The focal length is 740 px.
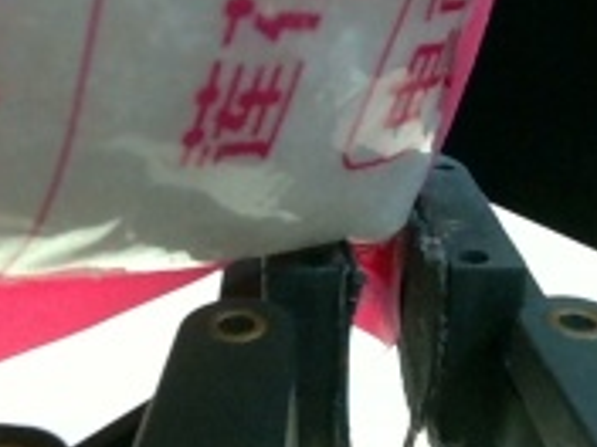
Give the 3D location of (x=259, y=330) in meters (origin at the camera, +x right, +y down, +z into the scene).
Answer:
(-0.004, 0.010, 0.073)

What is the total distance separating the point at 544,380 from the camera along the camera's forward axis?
0.066 metres

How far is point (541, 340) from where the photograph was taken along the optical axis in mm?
69

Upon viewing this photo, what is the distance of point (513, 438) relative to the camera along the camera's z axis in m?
0.076

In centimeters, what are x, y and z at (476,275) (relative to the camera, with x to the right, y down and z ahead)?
(1.8, 0.5, 7.5)

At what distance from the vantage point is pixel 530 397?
0.069 meters

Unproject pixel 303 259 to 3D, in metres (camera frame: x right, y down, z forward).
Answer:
(0.001, 0.004, 0.080)

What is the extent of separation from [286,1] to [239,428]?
34mm

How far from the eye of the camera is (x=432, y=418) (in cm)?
8.3

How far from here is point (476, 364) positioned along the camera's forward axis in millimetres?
79

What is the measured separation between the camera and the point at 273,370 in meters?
0.066

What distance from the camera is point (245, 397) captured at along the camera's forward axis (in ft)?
0.206

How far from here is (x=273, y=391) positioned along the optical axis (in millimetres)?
63

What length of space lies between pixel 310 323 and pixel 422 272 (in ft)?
0.044
